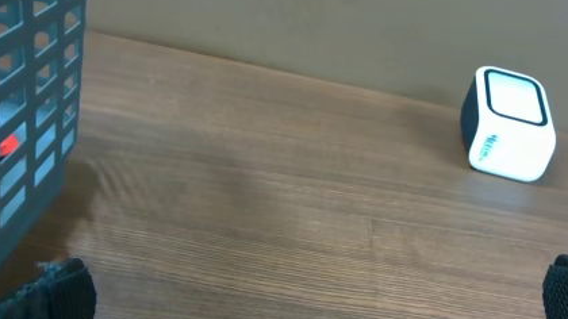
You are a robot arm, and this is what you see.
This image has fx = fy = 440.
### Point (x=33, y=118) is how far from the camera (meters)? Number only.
0.256

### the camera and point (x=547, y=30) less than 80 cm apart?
yes

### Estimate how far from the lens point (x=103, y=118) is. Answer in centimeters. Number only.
45.1

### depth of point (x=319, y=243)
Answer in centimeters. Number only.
35.5

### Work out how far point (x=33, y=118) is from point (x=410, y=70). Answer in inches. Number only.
19.0

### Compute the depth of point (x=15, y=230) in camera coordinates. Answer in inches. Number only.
11.4

